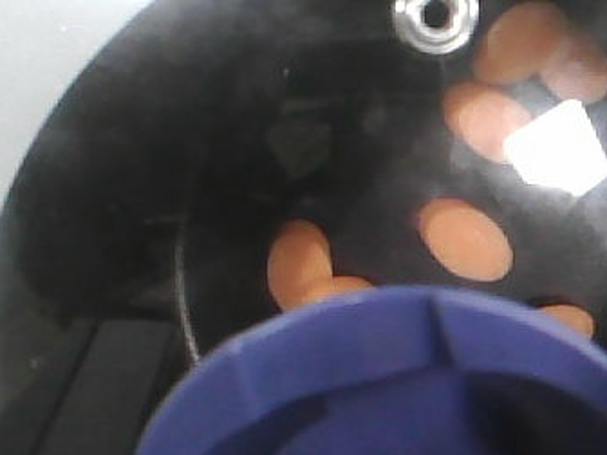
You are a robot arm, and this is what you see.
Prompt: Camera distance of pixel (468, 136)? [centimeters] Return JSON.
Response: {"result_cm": 22.3}

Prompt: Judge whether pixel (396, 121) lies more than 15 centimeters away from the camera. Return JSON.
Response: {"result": true}

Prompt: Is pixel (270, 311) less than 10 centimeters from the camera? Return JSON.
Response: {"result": false}

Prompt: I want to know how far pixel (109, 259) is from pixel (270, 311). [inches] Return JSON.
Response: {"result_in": 1.6}

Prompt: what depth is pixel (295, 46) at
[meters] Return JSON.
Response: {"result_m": 0.210}

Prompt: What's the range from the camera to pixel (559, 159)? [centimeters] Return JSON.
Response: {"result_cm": 22.4}

